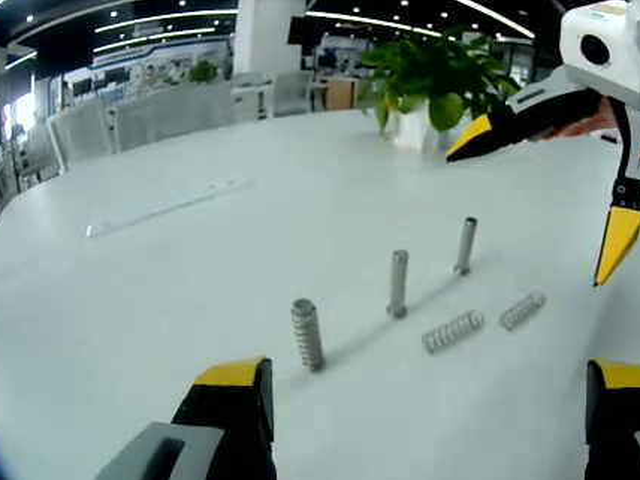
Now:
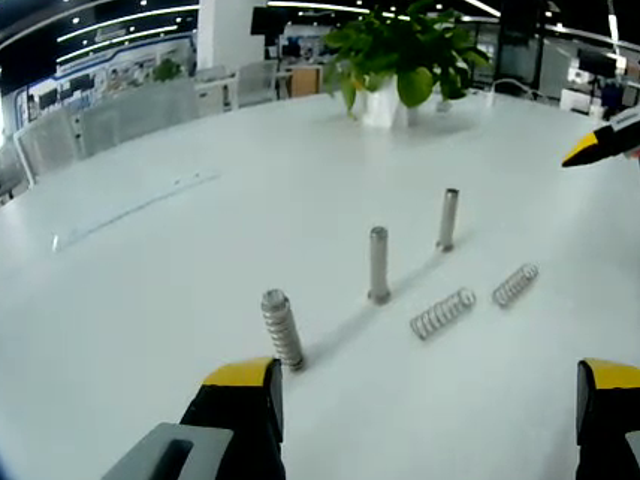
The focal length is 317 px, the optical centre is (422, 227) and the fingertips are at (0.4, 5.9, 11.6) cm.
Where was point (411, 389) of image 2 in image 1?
[418, 397]
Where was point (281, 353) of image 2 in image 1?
[303, 357]
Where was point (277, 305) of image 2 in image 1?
[306, 313]
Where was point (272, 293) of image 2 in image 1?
[302, 302]
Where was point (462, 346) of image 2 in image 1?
[470, 363]
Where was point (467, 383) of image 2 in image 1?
[469, 396]
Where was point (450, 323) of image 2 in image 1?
[459, 341]
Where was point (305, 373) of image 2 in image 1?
[320, 377]
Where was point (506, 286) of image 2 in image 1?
[513, 311]
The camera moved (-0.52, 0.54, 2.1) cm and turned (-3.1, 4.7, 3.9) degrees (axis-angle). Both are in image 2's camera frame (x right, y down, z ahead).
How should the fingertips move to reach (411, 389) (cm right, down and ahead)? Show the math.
Same point in image 1: (418, 397)
Lens distortion: too large to triangulate
Depth by eye ≈ 16.5 cm
Right of the camera ≈ -0.6 cm
Down from the camera ≈ 9.3 cm
From the fingertips = (right, down, depth) - fingertips = (-0.6, 9.3, 16.5) - (0.4, 5.9, 11.6) = (-1.0, 3.4, 4.9) cm
Between the fingers? no
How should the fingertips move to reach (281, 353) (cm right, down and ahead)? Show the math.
Same point in image 1: (303, 357)
Lens distortion: too large to triangulate
Depth by eye ≈ 15.6 cm
Right of the camera ≈ -8.0 cm
Down from the camera ≈ 7.1 cm
From the fingertips = (right, down, depth) - fingertips = (-8.0, 7.1, 15.6) - (0.4, 5.9, 11.6) = (-8.4, 1.2, 4.0) cm
Between the fingers? no
